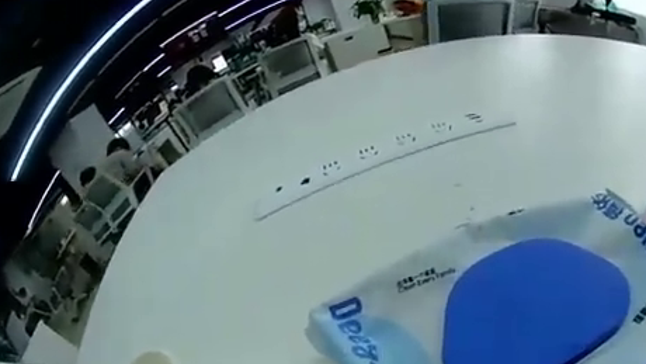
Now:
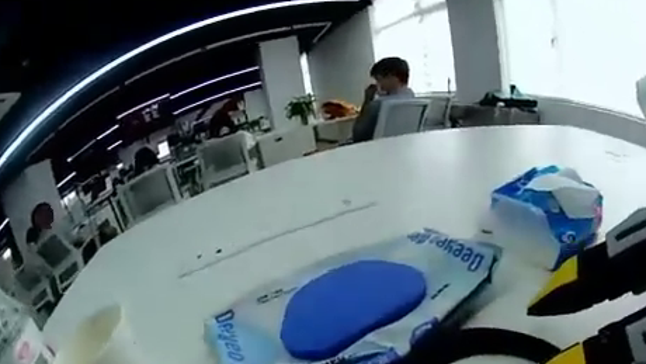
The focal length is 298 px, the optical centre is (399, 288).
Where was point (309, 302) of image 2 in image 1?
[480, 304]
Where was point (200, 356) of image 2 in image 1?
[305, 362]
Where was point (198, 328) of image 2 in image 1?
[298, 315]
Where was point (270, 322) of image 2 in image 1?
[422, 330]
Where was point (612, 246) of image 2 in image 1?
moved
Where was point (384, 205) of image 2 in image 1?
[523, 129]
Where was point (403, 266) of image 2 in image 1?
[597, 257]
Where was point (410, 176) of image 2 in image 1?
[538, 90]
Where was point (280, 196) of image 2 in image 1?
[374, 103]
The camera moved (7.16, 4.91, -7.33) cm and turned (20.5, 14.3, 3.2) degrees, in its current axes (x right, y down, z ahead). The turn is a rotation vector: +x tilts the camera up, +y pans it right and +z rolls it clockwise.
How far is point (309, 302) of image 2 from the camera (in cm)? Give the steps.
Same point in image 1: (480, 304)
Lens distortion: small
With the camera's turn undone = (480, 304) rotated by (-20.5, -14.3, -3.2) degrees = (410, 413)
Disparity in y = 413 - 302 = 111 px
Pixels from centre = 413 - 288 = 125 px
Depth = (focal length * move down - pixels from centre * move ahead) / disparity = (298 * 4.91 - 125 * (-7.33)) / 111 = (1463.18 - (-916.25)) / 111 = 2379.43 / 111 = 21.4 cm
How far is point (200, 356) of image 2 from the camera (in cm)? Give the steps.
Same point in image 1: (305, 362)
Lens distortion: too large to triangulate
Estimated depth ~ 20.1 cm
